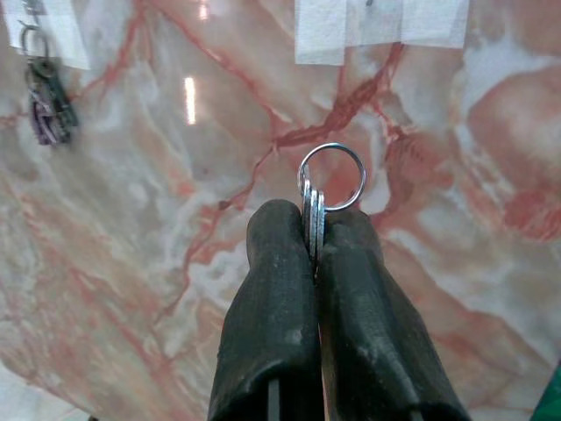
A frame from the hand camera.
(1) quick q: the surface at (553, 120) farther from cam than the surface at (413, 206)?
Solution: no
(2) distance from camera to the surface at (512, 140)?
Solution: 8.0 inches
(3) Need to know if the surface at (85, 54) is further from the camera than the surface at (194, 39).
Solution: yes
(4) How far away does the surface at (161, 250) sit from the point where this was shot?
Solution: 14.6 inches
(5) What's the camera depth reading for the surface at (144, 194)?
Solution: 13.7 inches
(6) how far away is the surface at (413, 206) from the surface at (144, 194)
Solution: 9.8 inches
